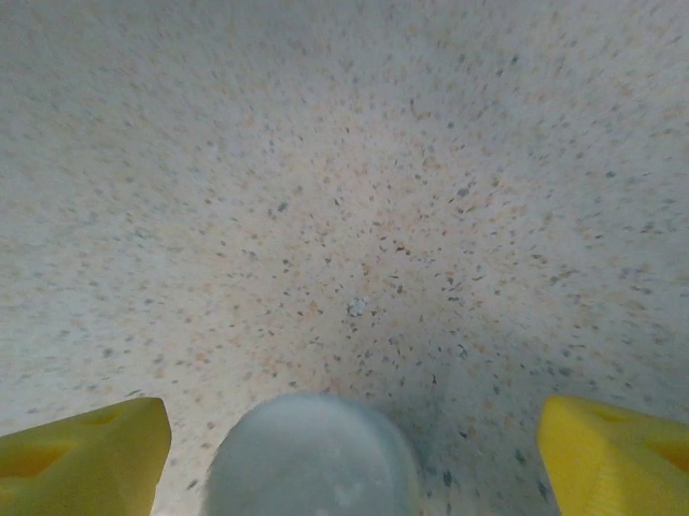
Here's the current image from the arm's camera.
[INFO] depth at the spot at (268, 369): 6.9in
[INFO] the spot at (23, 160) → the spot at (268, 369) length: 8.4in
[INFO] more distant: the spot at (23, 160) or the spot at (310, 367): The spot at (23, 160)
[INFO] depth reading for the spot at (59, 423): 3.0in
[INFO] nearer to lens (the spot at (95, 358) / the spot at (235, 87)): The spot at (95, 358)
[INFO] the spot at (461, 453) depth from viewpoint: 5.9in
